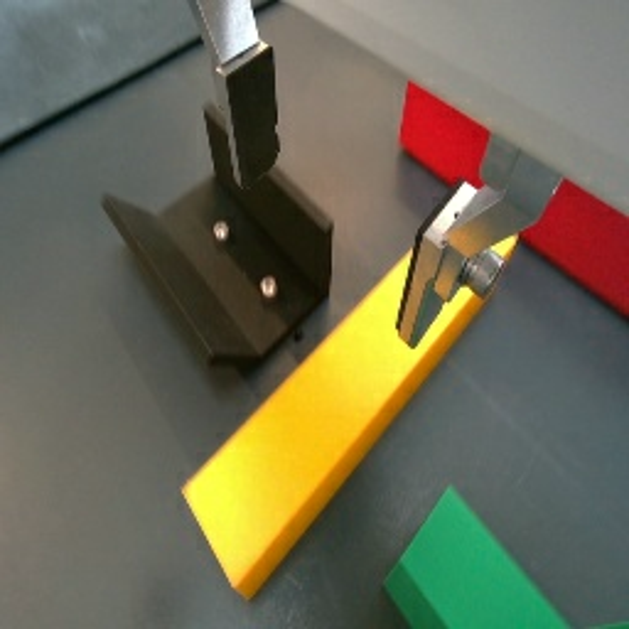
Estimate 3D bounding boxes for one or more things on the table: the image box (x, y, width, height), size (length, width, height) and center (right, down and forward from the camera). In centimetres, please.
yellow block: [184, 258, 298, 339]; [15.7, 4.1, 3.7]; [1.7, 3.4, 19.5] cm
black metal bracket: [103, 108, 229, 256]; [11.8, 8.4, 4.9]; [-6.0, -3.3, 23.5] cm

